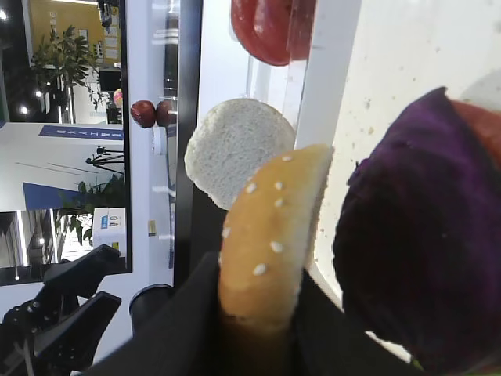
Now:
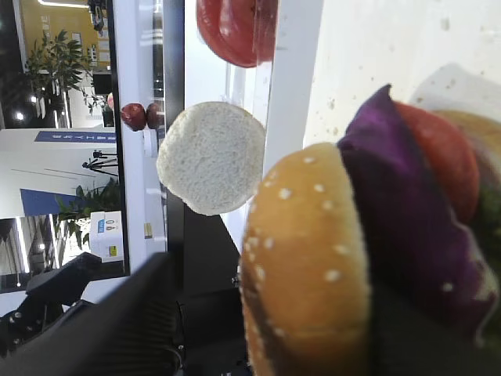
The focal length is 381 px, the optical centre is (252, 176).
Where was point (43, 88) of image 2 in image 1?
[48, 83]
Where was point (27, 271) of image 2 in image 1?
[25, 265]
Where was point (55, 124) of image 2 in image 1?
[59, 119]
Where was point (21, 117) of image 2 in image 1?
[25, 111]
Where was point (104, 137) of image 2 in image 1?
[108, 134]
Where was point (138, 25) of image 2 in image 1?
[150, 24]
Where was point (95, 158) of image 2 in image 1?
[98, 154]
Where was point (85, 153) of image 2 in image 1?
[89, 149]
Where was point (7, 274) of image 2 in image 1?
[6, 267]
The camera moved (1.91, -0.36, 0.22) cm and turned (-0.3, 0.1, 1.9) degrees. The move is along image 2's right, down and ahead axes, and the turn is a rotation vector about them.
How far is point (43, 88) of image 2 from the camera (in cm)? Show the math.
Same point in image 1: (48, 83)
Lens distortion: small
Without the rotation = (48, 83) rotated by (0.3, -0.1, -1.9) degrees = (44, 88)
Parallax in x = 44 - 43 = 1 px, too small to triangulate
Depth ≈ 488.1 cm
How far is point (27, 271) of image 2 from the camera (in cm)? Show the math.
Same point in image 1: (25, 265)
Lens distortion: small
Without the rotation = (25, 265) rotated by (0.3, -0.1, -1.9) degrees = (27, 270)
Parallax in y = 270 - 271 = -1 px, too small to triangulate
Depth ≈ 464.3 cm
